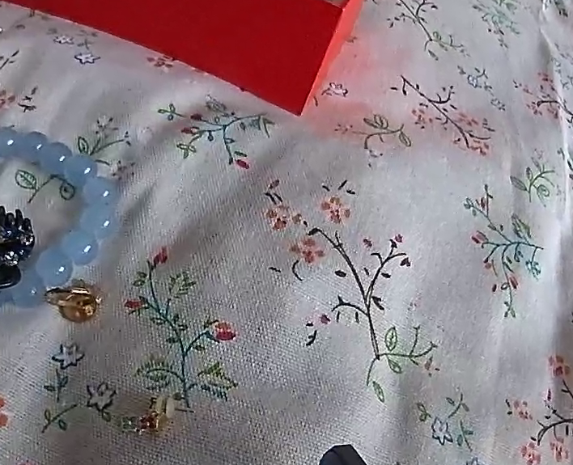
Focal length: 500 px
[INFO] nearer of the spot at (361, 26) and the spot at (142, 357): The spot at (142, 357)
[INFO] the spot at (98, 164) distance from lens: 174 mm
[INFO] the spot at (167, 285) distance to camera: 154 mm
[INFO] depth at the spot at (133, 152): 177 mm
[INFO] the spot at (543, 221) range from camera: 222 mm
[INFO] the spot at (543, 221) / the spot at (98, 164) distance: 202 mm
